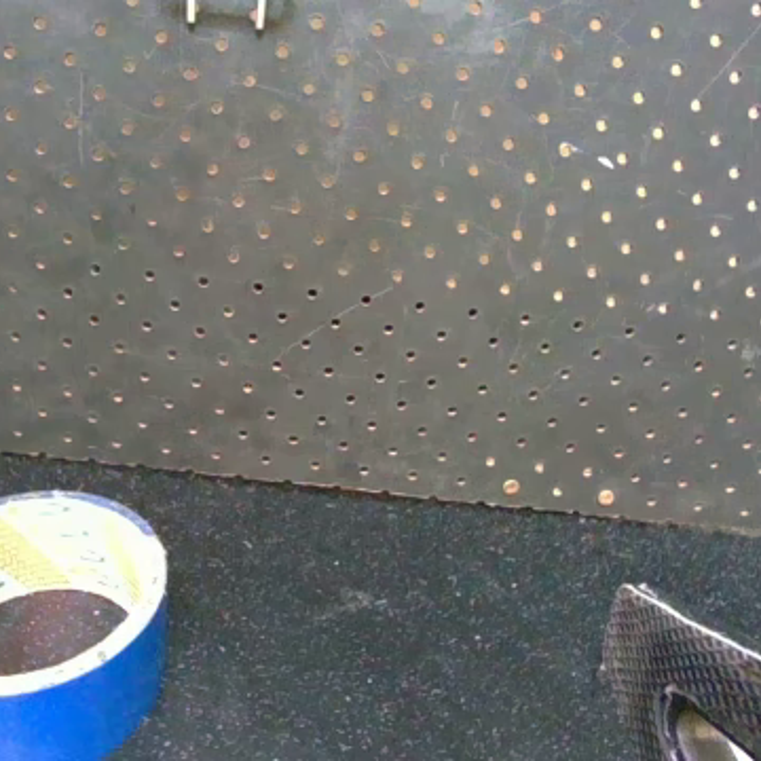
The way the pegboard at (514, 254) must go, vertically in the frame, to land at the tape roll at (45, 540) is down.
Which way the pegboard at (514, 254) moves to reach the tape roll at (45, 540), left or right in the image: left.
